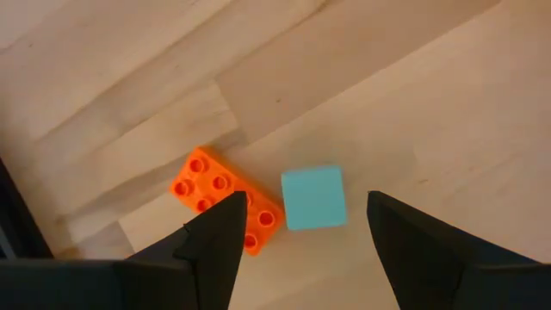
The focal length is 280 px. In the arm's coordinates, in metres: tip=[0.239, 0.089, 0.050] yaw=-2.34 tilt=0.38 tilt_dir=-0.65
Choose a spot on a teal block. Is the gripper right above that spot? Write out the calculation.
Teal block: pixel (314, 197)
Where the gripper would land: (301, 196)
Offset right in the picture: about 0.006 m
Offset up in the picture: about -0.001 m
Picture right, in the arm's axes = (cos(yaw), sin(yaw)) = (cos(-2.34), sin(-2.34)) = (-0.696, -0.718)
Picture up, in the arm's axes = (-sin(yaw), cos(yaw)) = (0.718, -0.696)
Move = offset right * picture right + offset up * picture up = 0.006 * (-0.696, -0.718) + (-0.001) * (0.718, -0.696) = (-0.005, -0.004) m
Goal = tip + move = (0.239, 0.089) + (-0.005, -0.004) = (0.234, 0.085) m
Distance to move = sqrt((-0.005)^2 + (-0.004)^2) = 0.006 m
Lined up (within 0.02 m)? 0.006 < 0.02, so yes
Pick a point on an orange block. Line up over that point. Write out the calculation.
Orange block: pixel (209, 186)
Where the gripper would land: (301, 196)
Offset right in the picture: about -0.051 m
Offset up in the picture: about 0.004 m
Picture right, in the arm's axes = (cos(yaw), sin(yaw)) = (cos(-2.34), sin(-2.34)) = (-0.696, -0.718)
Picture up, in the arm's axes = (-sin(yaw), cos(yaw)) = (0.718, -0.696)
Move = offset right * picture right + offset up * picture up = -0.051 * (-0.696, -0.718) + 0.004 * (0.718, -0.696) = (0.038, 0.034) m
Goal = tip + move = (0.239, 0.089) + (0.038, 0.034) = (0.277, 0.123) m
Distance to move = sqrt(0.038^2 + 0.034^2) = 0.051 m
Already lined up (within 0.02 m)? 0.051 >= 0.02, so no
